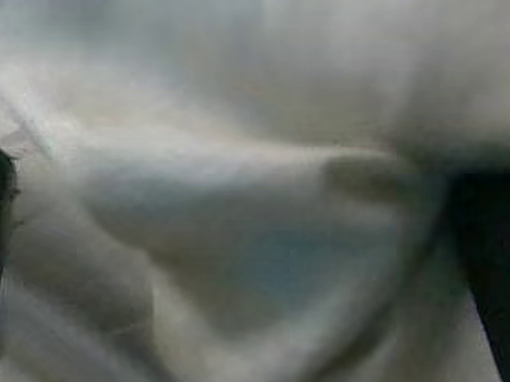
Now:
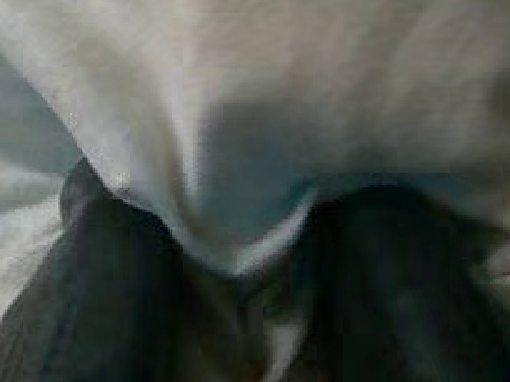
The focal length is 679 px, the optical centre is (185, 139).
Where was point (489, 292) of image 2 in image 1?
on the gripper
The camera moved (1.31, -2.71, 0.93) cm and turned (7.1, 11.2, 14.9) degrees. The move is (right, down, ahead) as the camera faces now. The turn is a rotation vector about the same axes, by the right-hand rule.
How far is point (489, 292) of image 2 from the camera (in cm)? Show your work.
In image 1: it moves with the camera, so can't triangulate
Estimated depth ≈ 6.3 cm
